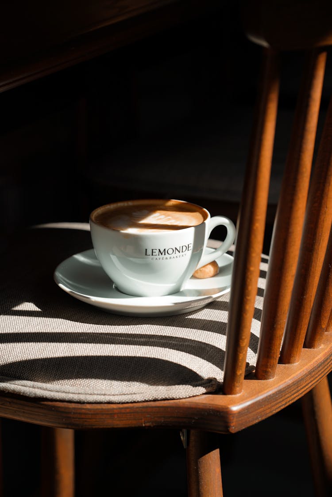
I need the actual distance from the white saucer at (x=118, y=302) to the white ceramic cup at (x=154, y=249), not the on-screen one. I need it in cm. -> 5
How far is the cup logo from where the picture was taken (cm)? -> 73
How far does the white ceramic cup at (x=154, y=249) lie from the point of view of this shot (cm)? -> 72
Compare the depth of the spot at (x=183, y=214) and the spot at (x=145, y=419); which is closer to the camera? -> spot at (x=145, y=419)
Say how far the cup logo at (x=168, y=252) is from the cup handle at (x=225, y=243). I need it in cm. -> 9
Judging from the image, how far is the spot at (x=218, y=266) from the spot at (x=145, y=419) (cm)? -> 20
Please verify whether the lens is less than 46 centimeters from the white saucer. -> no
